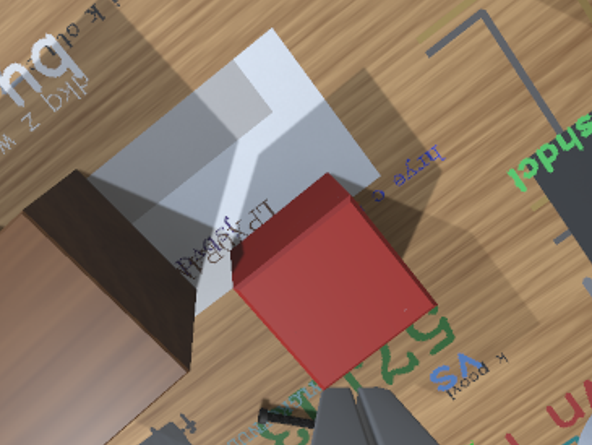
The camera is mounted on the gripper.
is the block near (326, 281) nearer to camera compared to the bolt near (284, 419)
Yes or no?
Yes
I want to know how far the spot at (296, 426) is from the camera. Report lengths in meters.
Close to 0.203m.
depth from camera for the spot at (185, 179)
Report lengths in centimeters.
I'd estimate 18.2cm.
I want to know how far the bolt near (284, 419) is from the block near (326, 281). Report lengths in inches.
Close to 2.4in.
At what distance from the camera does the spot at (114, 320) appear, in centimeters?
Around 13.4cm.
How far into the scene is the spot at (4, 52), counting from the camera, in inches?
Maybe 6.6in.
